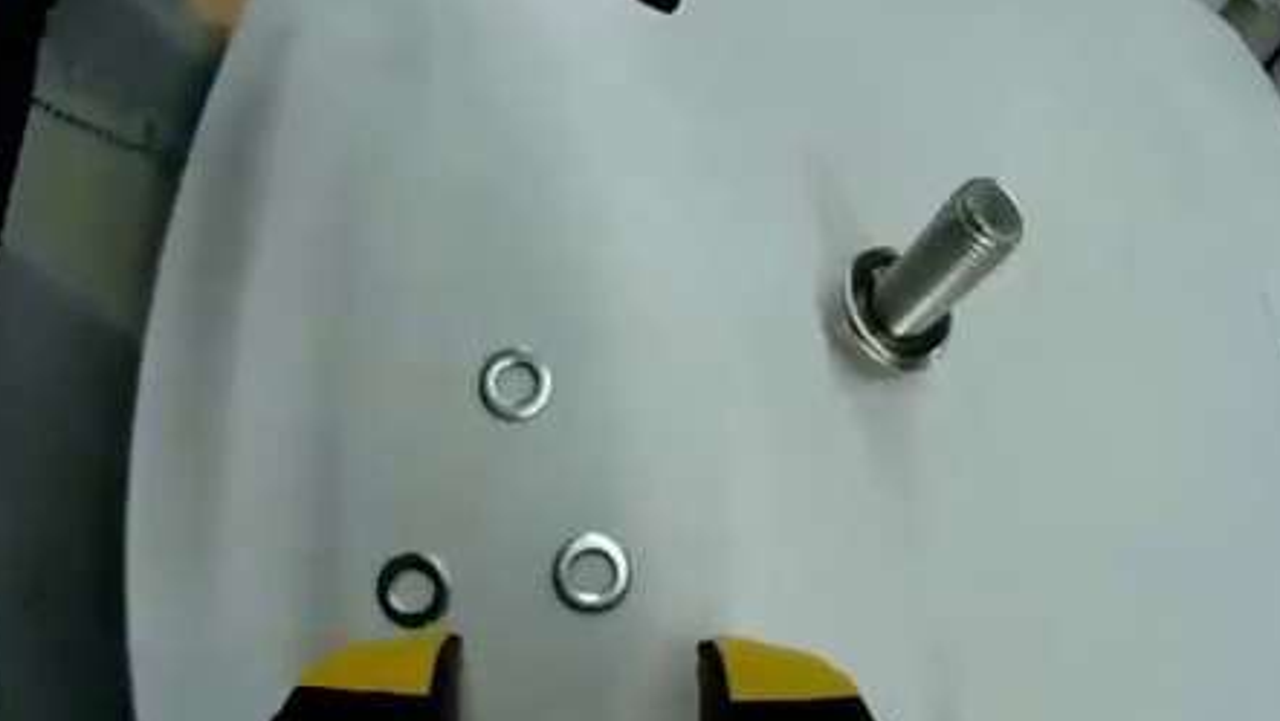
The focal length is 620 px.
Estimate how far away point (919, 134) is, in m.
0.196
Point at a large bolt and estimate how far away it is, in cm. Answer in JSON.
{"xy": [896, 296], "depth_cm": 14.0}
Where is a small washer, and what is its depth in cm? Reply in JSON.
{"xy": [595, 600], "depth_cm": 14.3}
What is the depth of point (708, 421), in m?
0.159
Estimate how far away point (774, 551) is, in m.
0.147
